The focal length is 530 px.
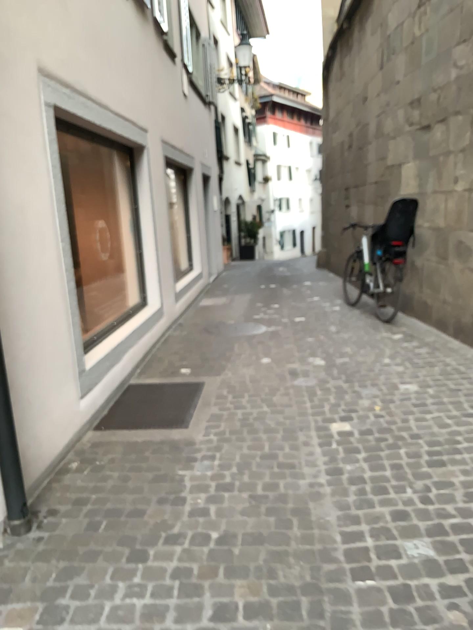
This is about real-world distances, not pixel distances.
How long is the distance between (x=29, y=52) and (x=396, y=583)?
3126mm

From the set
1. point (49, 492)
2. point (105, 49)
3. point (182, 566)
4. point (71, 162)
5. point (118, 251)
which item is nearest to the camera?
point (182, 566)

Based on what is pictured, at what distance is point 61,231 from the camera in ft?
10.7

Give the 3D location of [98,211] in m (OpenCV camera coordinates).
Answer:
(-1.15, -0.84, 4.41)

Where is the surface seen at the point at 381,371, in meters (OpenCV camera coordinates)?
(1.15, 0.47, 4.25)

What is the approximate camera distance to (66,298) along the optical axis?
129 inches

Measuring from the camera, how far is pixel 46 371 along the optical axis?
291 cm

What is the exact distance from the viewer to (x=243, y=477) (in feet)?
9.20

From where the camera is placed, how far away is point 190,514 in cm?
249

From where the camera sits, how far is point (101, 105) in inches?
166

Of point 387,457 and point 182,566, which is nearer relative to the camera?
point 182,566

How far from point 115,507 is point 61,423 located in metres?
0.73

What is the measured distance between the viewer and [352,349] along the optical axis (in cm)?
492

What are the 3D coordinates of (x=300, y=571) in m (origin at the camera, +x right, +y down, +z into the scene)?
(0.25, 1.01, 2.08)

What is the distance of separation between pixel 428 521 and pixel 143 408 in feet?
7.15

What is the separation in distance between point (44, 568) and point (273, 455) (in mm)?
1334

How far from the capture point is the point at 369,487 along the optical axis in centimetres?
260

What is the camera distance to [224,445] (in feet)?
10.5

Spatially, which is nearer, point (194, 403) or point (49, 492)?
point (49, 492)

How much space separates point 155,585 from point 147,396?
2.14 meters

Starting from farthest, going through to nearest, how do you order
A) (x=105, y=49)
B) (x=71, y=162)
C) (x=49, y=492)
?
(x=105, y=49) > (x=71, y=162) > (x=49, y=492)

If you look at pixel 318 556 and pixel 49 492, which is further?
pixel 49 492

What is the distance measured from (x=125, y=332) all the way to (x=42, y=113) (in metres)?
2.21
